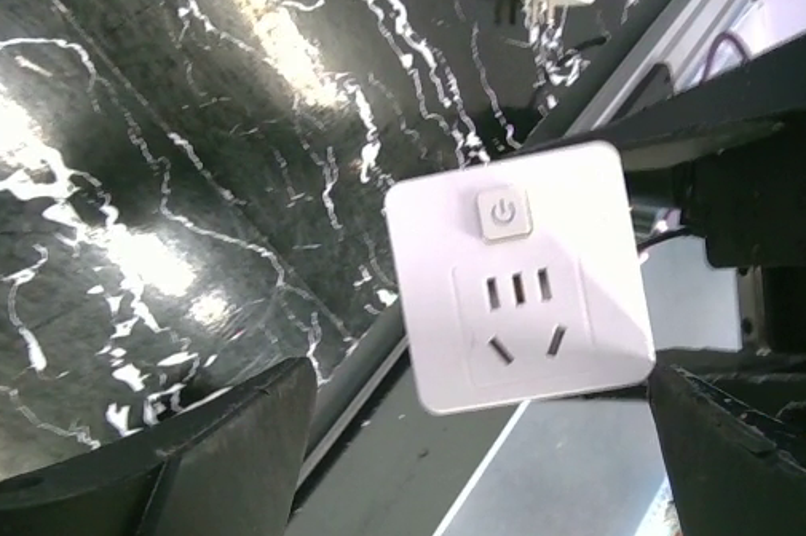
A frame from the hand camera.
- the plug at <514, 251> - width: 5.9 cm
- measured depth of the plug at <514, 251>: 15.1 cm
